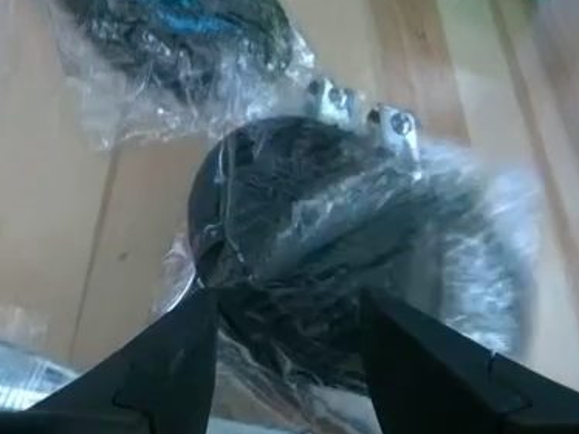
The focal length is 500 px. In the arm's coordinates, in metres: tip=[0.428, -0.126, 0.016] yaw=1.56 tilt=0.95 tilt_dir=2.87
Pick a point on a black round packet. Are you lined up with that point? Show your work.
Black round packet: at (355, 250)
Spot straight below the gripper: (293, 314)
Error right in the image ≈ 0.016 m
Error up in the image ≈ 0.018 m
Image right, in the arm's axes = (cos(yaw), sin(yaw)) = (cos(1.56), sin(1.56)) = (0.011, 1.000)
Image up, in the arm's axes = (-sin(yaw), cos(yaw)) = (-1.000, 0.011)
Move = error right · image right + error up · image up = 0.016 · (0.011, 1.000) + 0.018 · (-1.000, 0.011) = (-0.018, 0.016) m
Goal = tip + move = (0.428, -0.126) + (-0.018, 0.016) = (0.410, -0.110) m
Length of the move = √((-0.018)² + 0.016²) = 0.024 m
Lined up (within 0.02 m)? 0.024 ≥ 0.02, so no
